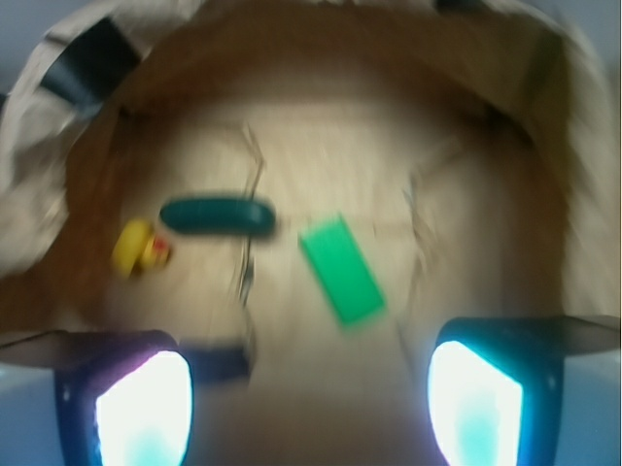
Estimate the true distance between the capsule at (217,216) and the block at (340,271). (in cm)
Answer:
8.2
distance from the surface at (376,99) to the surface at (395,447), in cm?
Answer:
22.6
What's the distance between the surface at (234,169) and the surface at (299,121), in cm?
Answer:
5.5
